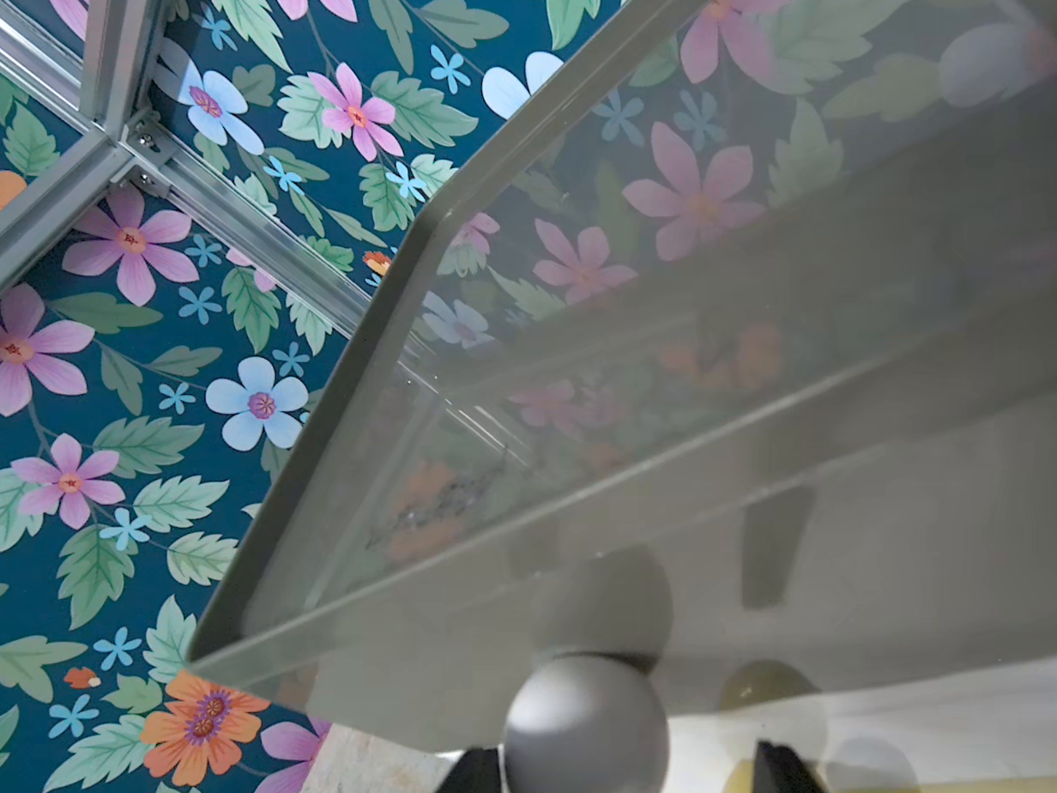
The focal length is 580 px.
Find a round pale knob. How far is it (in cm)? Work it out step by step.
Location: (585, 735)
Endpoints: (503, 751), (668, 751)
Size in the image = 668 - 503 = 165 px
Real size ≈ 2.7 cm
Depth = focal length × real size / size in the image = 580 × 2.7 / 165 = 9.5 cm
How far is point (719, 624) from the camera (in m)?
0.090
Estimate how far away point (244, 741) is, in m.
0.560
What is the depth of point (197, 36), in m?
0.406
